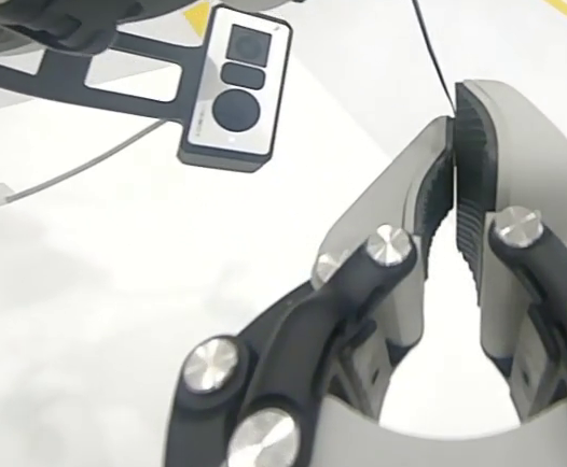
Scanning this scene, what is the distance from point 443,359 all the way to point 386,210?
318 mm

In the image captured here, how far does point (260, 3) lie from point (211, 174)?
0.368 metres

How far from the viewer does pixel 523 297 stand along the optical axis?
7.9 centimetres

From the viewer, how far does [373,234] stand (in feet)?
0.291

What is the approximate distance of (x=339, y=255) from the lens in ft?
0.296

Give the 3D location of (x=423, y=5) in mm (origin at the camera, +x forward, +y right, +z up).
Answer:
(1848, 555, 952)

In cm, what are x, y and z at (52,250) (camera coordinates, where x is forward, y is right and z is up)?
(44.9, -15.9, -0.3)

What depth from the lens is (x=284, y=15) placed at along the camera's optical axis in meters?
1.821

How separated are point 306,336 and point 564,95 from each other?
183.3 cm

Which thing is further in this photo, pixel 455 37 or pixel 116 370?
pixel 455 37

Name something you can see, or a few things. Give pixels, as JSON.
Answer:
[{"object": "zip tie", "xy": [411, 0]}]

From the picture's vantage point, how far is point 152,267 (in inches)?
17.21

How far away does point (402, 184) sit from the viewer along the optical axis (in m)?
0.100

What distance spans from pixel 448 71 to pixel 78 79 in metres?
1.623

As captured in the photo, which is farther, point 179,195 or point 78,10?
point 179,195

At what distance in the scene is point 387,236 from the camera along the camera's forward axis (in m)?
0.087

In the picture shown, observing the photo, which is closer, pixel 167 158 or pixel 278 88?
pixel 278 88

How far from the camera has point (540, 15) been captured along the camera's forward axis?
181.9cm
